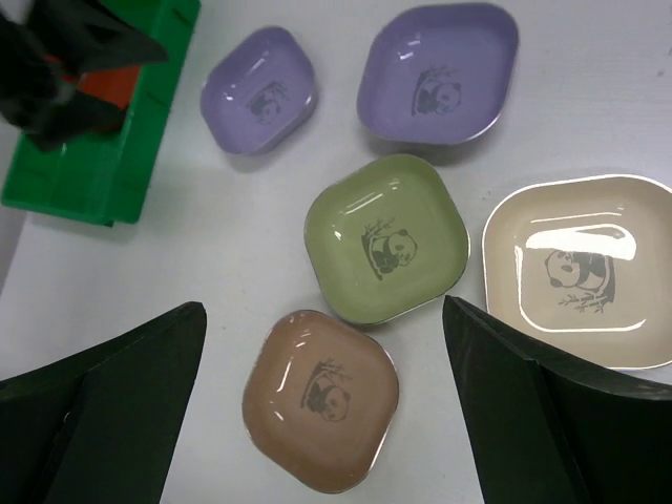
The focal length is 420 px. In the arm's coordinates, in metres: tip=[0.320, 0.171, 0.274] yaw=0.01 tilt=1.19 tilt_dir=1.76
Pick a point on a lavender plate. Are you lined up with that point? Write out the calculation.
Lavender plate: pixel (439, 65)
Going straight down, the gripper lands at: (448, 344)
Error right in the image ≈ 0.017 m (measured in the arm's xy plane; from this camera angle, the point appears left of the landing spot)
Error up in the image ≈ 0.277 m
Image right, in the arm's axes = (cos(yaw), sin(yaw)) = (cos(0.01), sin(0.01)) = (1.000, 0.010)
Image up, in the arm's axes = (-sin(yaw), cos(yaw)) = (-0.010, 1.000)
Move = error right × image right + error up × image up = 0.017 × (1.000, 0.010) + 0.277 × (-0.010, 1.000) = (0.014, 0.277) m
New position = tip + move = (0.320, 0.171) + (0.014, 0.277) = (0.334, 0.448) m
Length of the move = √(0.014² + 0.277²) = 0.277 m
Lined up (within 0.02 m)? 0.277 ≥ 0.02, so no
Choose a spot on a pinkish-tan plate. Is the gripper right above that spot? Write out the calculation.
Pinkish-tan plate: pixel (578, 251)
Going straight down, the gripper lands at: (448, 344)
Error right in the image ≈ 0.112 m
Error up in the image ≈ 0.070 m
Image right, in the arm's axes = (cos(yaw), sin(yaw)) = (cos(0.01), sin(0.01)) = (1.000, 0.010)
Image up, in the arm's axes = (-sin(yaw), cos(yaw)) = (-0.010, 1.000)
Move = error right × image right + error up × image up = 0.112 × (1.000, 0.010) + 0.070 × (-0.010, 1.000) = (0.111, 0.071) m
New position = tip + move = (0.320, 0.171) + (0.111, 0.071) = (0.431, 0.242) m
Length of the move = √(0.111² + 0.071²) = 0.132 m
Lined up (within 0.02 m)? 0.132 ≥ 0.02, so no
